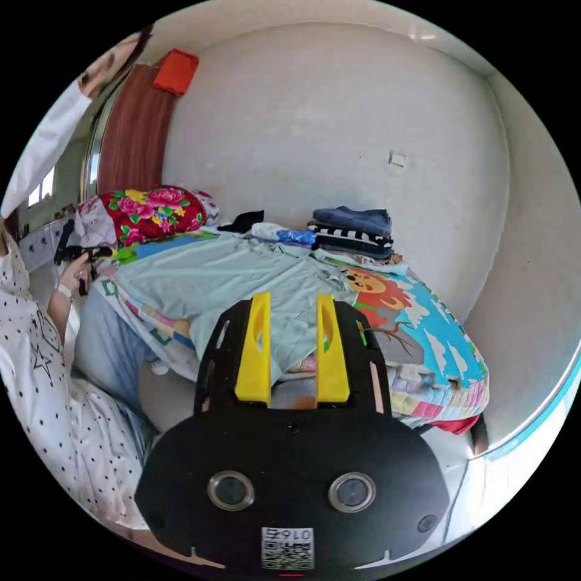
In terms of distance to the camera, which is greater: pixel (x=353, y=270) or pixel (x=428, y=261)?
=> Pixel (x=428, y=261).
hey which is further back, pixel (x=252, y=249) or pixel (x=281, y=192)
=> Pixel (x=281, y=192).
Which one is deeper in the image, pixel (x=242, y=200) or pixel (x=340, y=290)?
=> Pixel (x=242, y=200).
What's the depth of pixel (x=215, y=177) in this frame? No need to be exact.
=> 1157 mm.
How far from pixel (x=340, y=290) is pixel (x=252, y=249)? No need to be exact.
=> 491 mm.
